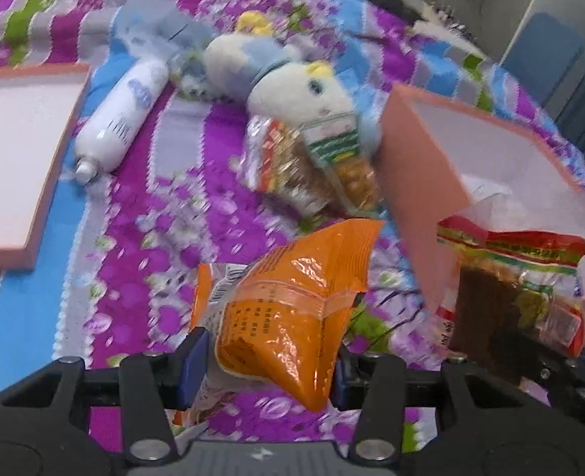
**Question:** nearer the camera? point x=521, y=158 or point x=368, y=340
**Answer:** Point x=368, y=340.

**Question:** What's the camera's distance to point x=95, y=206, in metres?
**Answer:** 0.343 meters.

**Question:** What depth would a depth sensor at the camera report for point x=174, y=209, in metres?
**Answer:** 0.343 meters.

**Question:** How far is point x=19, y=230 from me, looking through this camera, in metres?
**Answer:** 0.290 meters.

